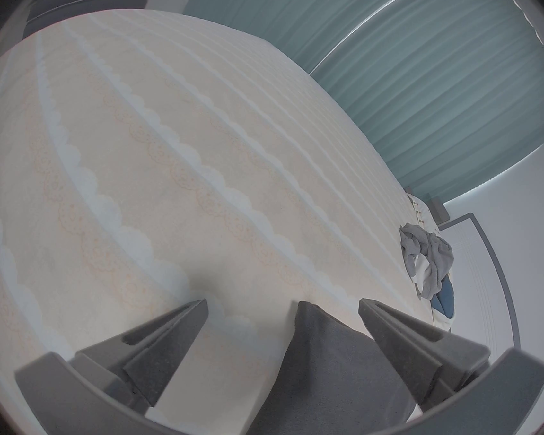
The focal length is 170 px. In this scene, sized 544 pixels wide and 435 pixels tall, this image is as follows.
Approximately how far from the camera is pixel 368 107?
1.029 meters

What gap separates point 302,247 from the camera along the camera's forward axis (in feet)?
0.521

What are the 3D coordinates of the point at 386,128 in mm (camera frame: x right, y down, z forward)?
(906, -726, 1067)

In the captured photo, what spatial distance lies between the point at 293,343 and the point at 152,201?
0.144 m

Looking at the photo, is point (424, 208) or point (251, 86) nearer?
point (251, 86)

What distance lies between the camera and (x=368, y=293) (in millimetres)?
193

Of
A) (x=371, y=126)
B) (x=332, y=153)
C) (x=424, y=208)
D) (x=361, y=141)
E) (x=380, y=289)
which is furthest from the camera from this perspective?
(x=371, y=126)

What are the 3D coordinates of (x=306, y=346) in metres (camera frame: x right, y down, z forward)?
(0.023, 0.091, 0.097)

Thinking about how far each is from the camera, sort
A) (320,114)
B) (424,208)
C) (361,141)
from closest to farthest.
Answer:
(320,114), (361,141), (424,208)

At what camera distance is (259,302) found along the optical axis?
11.2cm

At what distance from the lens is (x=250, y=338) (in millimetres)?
96

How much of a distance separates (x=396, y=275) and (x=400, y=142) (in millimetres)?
1352

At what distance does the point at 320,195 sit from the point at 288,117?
0.551ft

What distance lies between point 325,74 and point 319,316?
153.2 cm

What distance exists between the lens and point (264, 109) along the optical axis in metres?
0.240

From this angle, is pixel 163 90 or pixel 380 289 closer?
pixel 163 90

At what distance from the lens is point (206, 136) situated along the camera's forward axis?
0.148 m

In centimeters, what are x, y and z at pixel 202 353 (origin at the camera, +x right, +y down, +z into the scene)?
(-4.2, 7.9, 7.6)

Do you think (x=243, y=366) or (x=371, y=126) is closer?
(x=243, y=366)

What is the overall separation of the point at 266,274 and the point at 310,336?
0.057 metres

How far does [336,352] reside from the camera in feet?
0.318

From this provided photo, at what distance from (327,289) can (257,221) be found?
0.322ft

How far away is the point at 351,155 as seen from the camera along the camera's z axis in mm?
423
